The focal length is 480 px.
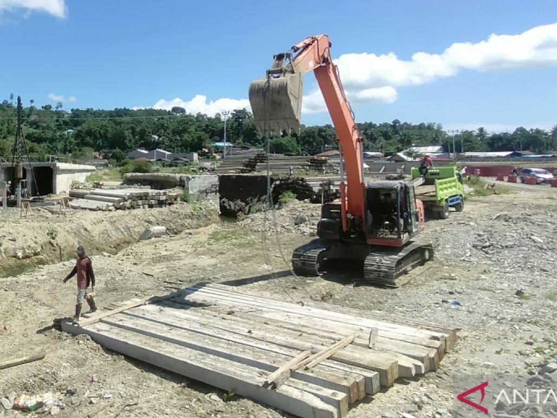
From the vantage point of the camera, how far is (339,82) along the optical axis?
9.22 meters

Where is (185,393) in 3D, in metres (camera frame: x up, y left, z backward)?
(-1.91, 0.97, -5.00)

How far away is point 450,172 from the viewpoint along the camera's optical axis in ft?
57.0

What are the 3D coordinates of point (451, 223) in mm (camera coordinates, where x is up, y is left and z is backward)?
(-451, -5384, -14850)

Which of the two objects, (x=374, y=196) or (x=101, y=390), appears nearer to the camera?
(x=101, y=390)

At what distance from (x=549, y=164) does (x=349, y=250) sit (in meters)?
57.3

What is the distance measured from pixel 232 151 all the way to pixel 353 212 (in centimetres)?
5226

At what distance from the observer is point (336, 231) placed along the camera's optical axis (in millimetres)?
9994

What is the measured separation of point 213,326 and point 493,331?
387 centimetres

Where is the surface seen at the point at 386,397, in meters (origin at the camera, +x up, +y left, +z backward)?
(-1.88, -1.08, -4.80)

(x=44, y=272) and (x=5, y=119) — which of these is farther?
(x=5, y=119)

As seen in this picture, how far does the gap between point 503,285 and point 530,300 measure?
1028 mm

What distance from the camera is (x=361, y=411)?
14.9ft

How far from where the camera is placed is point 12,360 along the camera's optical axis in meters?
5.74

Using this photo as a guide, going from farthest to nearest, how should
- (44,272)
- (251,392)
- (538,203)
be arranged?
(538,203), (44,272), (251,392)

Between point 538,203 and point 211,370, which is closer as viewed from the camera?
point 211,370

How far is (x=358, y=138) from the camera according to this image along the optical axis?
9.51 meters

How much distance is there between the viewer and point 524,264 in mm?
10291

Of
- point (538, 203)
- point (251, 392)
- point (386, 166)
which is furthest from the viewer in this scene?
point (386, 166)

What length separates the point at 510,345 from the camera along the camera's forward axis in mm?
6143

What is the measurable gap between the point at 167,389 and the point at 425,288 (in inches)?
221

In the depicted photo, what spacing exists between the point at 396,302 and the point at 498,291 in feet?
6.61

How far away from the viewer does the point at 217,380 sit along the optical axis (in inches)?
193
